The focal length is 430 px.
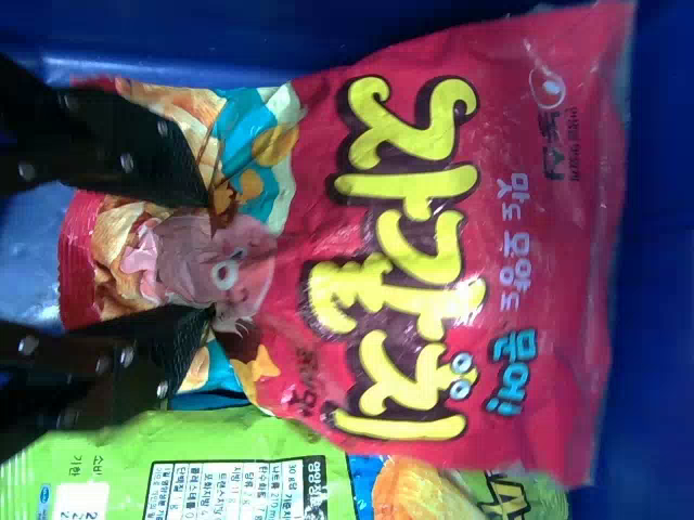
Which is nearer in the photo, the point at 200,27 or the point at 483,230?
the point at 483,230

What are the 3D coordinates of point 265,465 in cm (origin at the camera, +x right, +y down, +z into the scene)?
(-3.4, 8.2, 16.7)

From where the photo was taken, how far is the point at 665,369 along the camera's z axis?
160 millimetres

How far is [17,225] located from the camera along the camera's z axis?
184mm

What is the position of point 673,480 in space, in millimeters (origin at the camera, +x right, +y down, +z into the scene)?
(119, 83, 157)

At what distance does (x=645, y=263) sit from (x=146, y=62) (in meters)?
0.231

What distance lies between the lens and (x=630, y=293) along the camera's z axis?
0.568ft

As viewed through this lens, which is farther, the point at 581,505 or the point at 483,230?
the point at 581,505

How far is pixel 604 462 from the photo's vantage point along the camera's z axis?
18.4cm

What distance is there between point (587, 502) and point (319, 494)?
0.124m

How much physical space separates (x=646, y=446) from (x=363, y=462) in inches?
4.38

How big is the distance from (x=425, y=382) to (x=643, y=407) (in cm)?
10.2

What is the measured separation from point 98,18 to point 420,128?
0.453 feet

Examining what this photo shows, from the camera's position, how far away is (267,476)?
164mm

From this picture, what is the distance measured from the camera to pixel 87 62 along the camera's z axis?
0.633ft

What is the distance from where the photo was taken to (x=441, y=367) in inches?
5.12

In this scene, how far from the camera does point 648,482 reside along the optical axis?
0.166 m

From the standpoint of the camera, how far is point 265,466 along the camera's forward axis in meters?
0.166

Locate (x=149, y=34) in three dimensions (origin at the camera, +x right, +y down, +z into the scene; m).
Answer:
(-0.084, -0.093, 0.176)

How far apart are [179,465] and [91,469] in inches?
1.28

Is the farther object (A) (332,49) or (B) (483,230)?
(A) (332,49)
